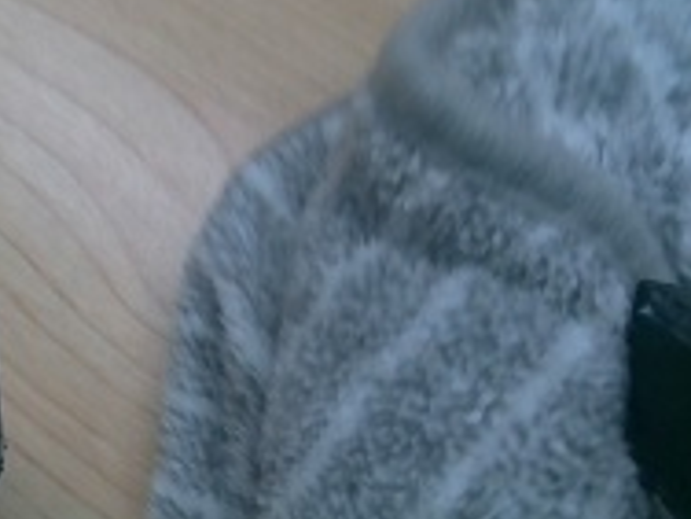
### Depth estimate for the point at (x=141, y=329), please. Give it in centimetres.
14.1 centimetres.

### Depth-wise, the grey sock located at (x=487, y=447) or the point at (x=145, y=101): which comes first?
The grey sock located at (x=487, y=447).

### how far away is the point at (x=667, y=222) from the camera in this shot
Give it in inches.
4.9 inches.

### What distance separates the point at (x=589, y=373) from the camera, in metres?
0.097 metres.

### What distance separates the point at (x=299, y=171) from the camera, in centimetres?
13.9 centimetres.

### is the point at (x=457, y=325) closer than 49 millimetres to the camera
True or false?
False.

